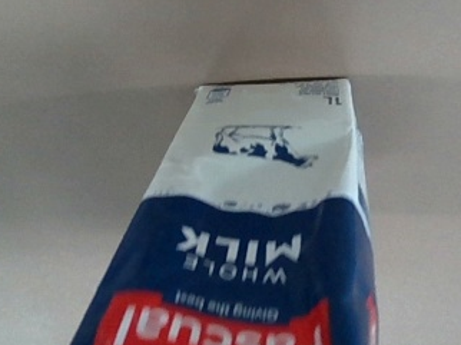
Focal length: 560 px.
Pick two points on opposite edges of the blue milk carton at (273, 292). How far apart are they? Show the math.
Actual span: about 7.2 cm
Endpoints: (95, 296), (372, 290)
Span in the image = sqrt((372 - 95)^2 + (296 - 290)^2) = 277 px
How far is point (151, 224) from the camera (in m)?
0.167
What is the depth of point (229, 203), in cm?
17.5
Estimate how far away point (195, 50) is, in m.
0.263
